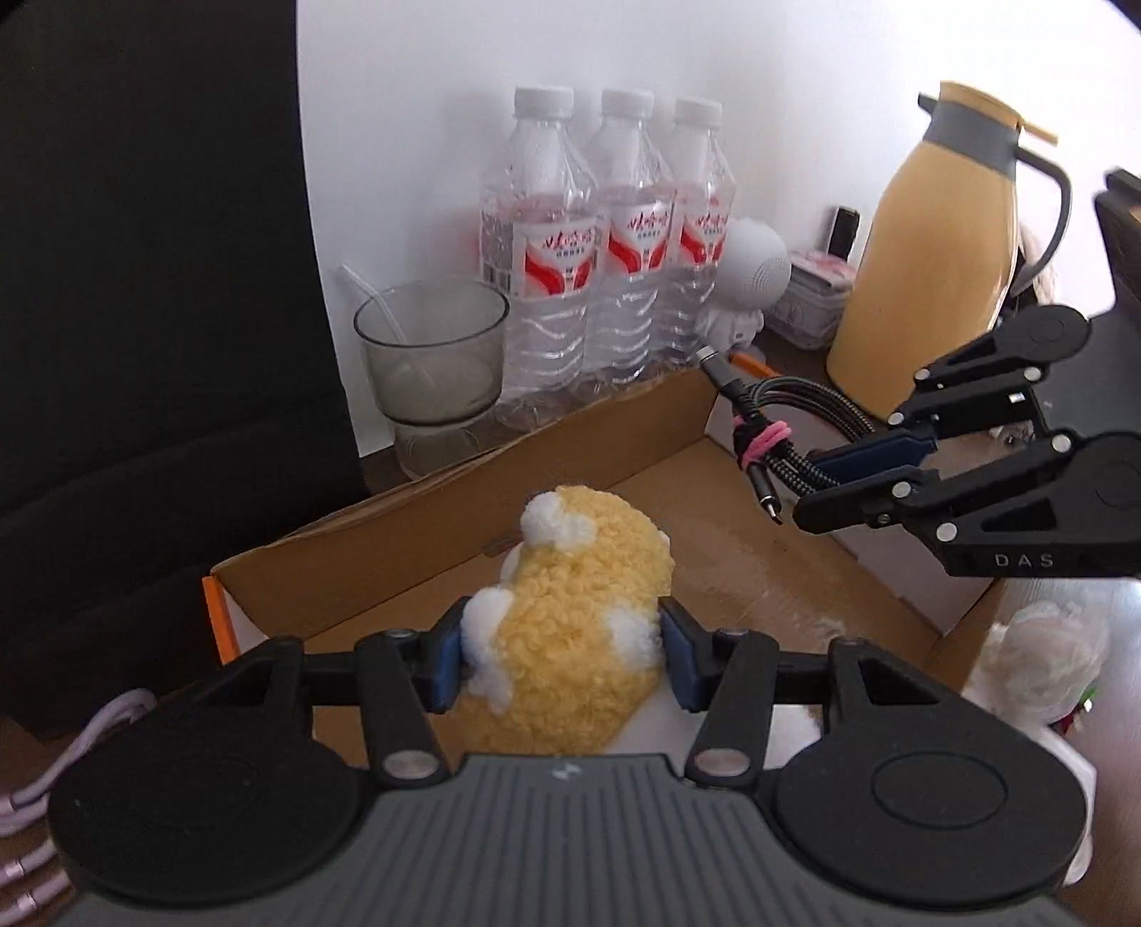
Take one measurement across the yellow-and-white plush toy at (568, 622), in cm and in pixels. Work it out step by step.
True size ~ 4.9 cm
Opposite edges: (465, 612), (657, 632)
Apparent size = sqrt((657 - 465)**2 + (632 - 612)**2) = 193 px
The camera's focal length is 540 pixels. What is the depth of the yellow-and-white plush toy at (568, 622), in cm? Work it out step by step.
Depth = focal length * true size / apparent size = 540 * 4.9 / 193 = 13.7 cm
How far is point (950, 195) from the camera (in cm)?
28.9
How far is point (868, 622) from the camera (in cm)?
26.6
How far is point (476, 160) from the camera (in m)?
0.27
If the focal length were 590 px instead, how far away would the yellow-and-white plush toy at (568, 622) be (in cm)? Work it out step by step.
Depth = focal length * true size / apparent size = 590 * 4.9 / 193 = 15.0 cm
